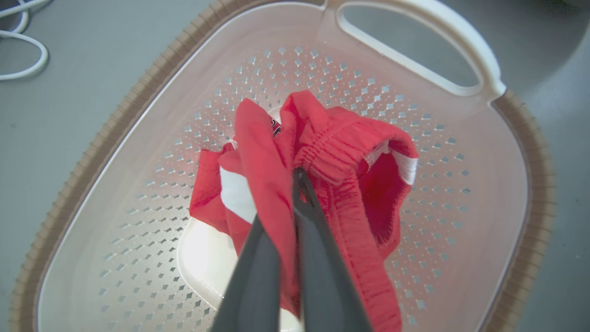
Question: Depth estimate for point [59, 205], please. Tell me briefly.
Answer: Point [59, 205] has a depth from the camera of 12.9 centimetres.

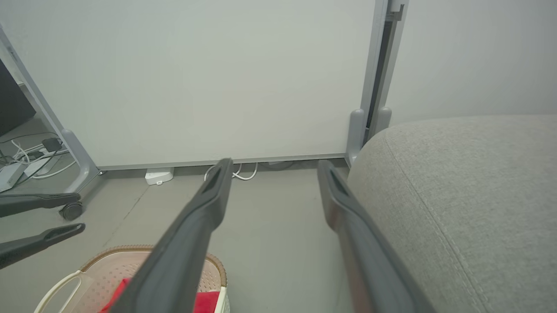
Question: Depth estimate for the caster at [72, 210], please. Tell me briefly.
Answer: The caster at [72, 210] has a depth from the camera of 67.8 centimetres.

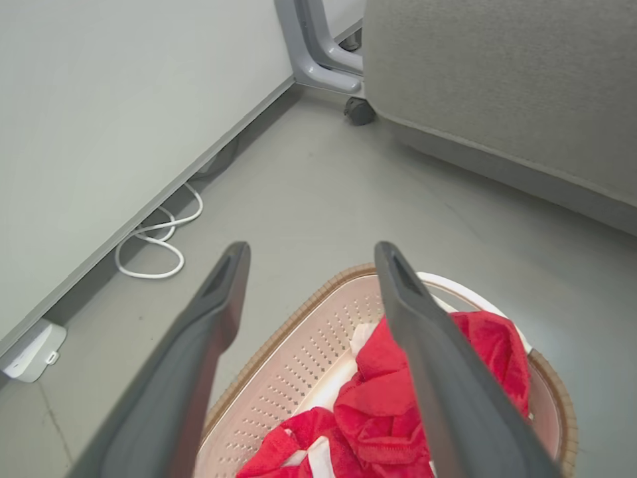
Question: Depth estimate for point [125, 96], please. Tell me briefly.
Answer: Point [125, 96] has a depth from the camera of 45.3 centimetres.

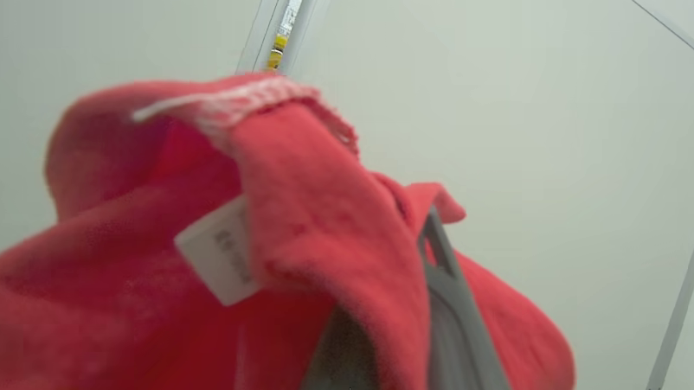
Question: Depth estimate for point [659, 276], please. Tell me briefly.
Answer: Point [659, 276] has a depth from the camera of 86.4 centimetres.

